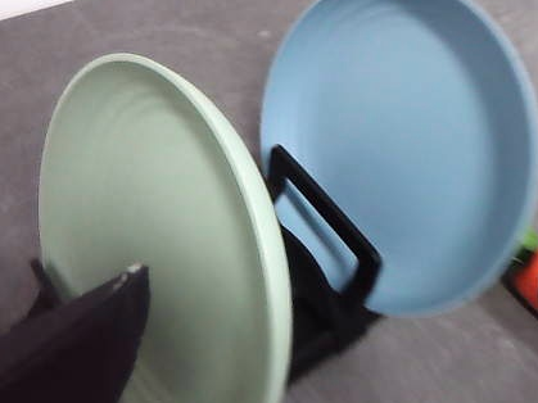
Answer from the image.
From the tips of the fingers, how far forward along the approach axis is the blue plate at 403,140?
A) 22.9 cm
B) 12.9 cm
A

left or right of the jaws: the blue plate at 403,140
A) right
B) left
A

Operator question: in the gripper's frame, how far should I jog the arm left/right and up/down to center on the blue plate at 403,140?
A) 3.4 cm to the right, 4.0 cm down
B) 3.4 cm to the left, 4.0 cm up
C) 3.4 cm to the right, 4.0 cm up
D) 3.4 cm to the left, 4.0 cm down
A

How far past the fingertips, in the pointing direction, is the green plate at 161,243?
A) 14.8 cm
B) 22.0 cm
A

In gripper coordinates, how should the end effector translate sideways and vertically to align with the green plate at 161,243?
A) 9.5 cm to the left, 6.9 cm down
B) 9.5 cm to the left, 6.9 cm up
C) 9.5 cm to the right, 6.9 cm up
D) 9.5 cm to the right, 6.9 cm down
A

